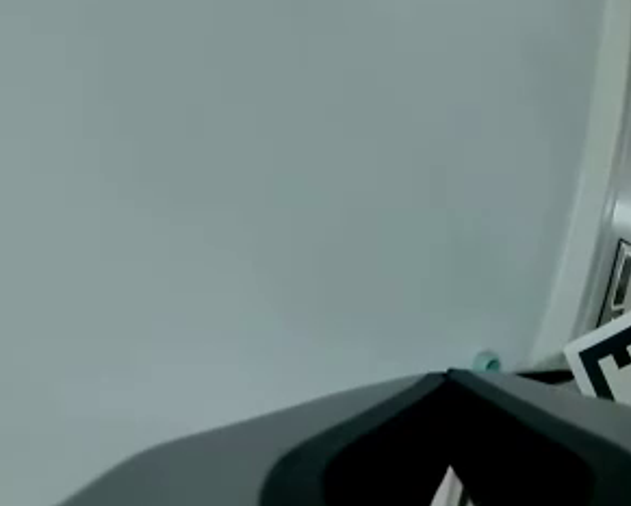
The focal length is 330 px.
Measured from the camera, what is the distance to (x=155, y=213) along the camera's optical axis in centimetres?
14.1

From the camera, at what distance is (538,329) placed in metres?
0.28

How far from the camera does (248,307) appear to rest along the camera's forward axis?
6.53 inches

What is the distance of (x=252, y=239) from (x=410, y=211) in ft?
0.30

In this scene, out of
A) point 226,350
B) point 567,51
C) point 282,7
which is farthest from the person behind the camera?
point 567,51

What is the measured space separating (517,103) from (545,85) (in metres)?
0.05

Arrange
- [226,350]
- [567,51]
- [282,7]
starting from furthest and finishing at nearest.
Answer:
1. [567,51]
2. [226,350]
3. [282,7]

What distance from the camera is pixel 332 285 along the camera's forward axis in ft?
0.59

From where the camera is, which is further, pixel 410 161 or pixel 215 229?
pixel 410 161

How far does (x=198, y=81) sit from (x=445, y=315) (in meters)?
0.20

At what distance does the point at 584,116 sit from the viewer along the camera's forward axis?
0.774ft

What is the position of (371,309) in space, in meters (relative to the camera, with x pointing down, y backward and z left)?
(0.034, -0.194, -0.032)

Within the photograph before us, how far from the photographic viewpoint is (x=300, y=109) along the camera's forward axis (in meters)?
0.15

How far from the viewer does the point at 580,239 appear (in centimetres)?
25.6

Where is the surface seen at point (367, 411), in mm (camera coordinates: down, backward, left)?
(42, -85, -11)

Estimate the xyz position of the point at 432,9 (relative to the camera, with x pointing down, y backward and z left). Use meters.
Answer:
(-0.144, -0.154, -0.058)

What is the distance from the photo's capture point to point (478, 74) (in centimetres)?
17.8

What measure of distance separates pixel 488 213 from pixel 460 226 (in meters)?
0.03

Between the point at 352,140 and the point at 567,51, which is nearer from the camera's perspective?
the point at 352,140

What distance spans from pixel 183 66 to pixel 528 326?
336 millimetres

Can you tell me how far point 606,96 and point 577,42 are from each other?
0.07m

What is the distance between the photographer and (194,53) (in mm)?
128
